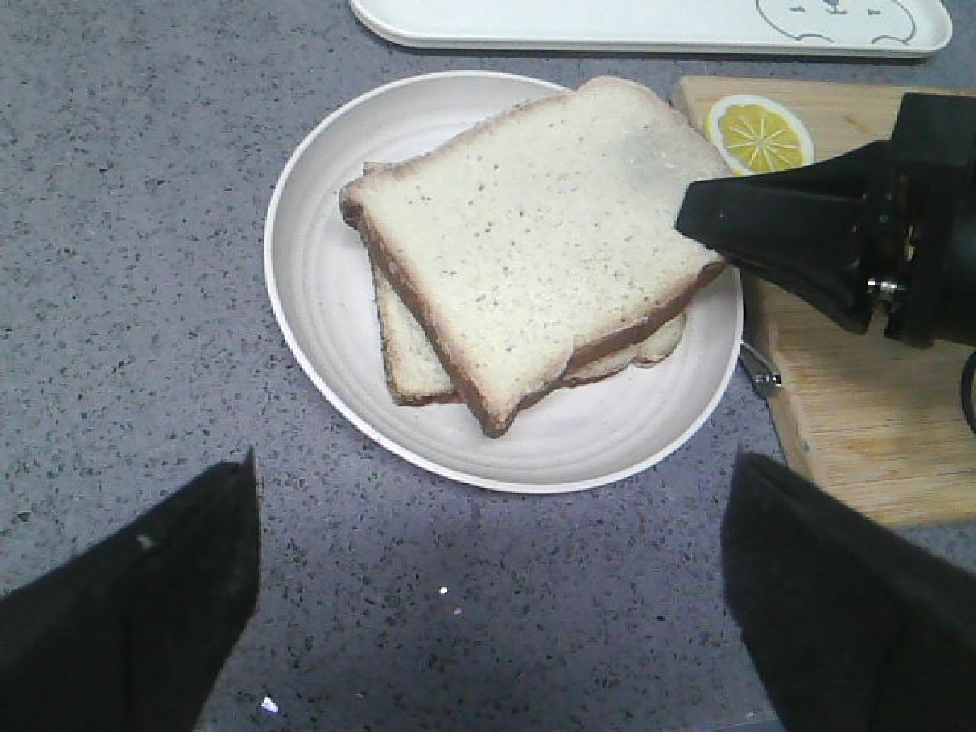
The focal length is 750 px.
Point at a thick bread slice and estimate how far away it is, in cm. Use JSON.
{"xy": [526, 240], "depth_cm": 28.0}
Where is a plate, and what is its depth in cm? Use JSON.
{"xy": [889, 29], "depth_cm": 47.2}
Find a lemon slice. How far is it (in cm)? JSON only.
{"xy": [760, 138], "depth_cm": 38.3}
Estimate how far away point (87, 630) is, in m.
0.069
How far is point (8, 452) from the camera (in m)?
0.255
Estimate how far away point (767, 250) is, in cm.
26.6
